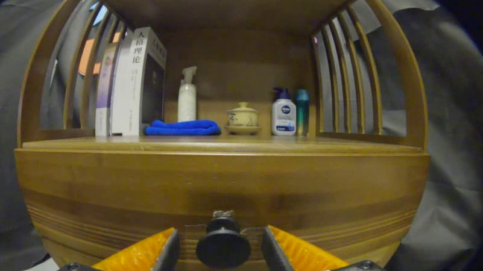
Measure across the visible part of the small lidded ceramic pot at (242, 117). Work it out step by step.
Physical span ≈ 6.9 cm
Edges: (227, 118), (258, 119)
Span in the image = √((258 - 227)² + (119 - 118)²) = 31 px
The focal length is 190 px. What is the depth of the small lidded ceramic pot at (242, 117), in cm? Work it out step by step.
Depth = focal length × physical span / span in the image = 190 × 6.9 / 31 = 42.3 cm
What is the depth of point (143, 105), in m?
0.34
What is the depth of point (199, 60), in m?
0.47
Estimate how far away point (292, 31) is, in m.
0.43
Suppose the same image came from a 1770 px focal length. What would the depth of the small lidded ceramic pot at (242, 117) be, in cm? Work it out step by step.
Depth = focal length × physical span / span in the image = 1770 × 6.9 / 31 = 394.0 cm
